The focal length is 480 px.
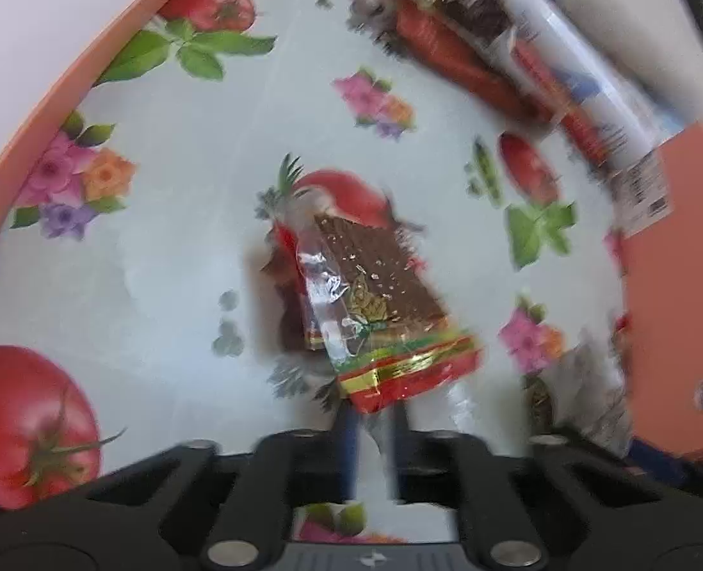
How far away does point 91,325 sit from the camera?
0.501ft

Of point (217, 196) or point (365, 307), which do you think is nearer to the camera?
point (365, 307)

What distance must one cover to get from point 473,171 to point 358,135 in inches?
3.45

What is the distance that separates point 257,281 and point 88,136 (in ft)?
0.320

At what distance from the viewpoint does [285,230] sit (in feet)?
0.619

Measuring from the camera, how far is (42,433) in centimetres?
12.9

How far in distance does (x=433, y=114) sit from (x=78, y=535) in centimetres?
30.4

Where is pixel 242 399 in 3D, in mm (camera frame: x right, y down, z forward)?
(-41, 42, 172)

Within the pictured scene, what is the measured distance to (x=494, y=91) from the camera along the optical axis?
0.342 metres

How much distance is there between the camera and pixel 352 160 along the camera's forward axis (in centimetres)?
24.6

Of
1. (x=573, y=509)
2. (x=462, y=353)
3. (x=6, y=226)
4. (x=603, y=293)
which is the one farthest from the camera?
(x=603, y=293)

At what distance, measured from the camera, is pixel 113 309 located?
0.159m

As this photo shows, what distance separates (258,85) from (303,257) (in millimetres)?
113

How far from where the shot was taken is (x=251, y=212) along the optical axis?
203 mm

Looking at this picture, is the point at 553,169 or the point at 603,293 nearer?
the point at 603,293

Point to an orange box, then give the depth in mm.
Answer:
(696,314), 274 mm

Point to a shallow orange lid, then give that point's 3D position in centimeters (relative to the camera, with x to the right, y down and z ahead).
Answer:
(56, 109), at (-11.4, -6.8, 14.9)

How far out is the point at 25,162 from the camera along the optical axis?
5.65 inches

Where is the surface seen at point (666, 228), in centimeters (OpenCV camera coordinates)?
(26.3, -5.0, 33.8)
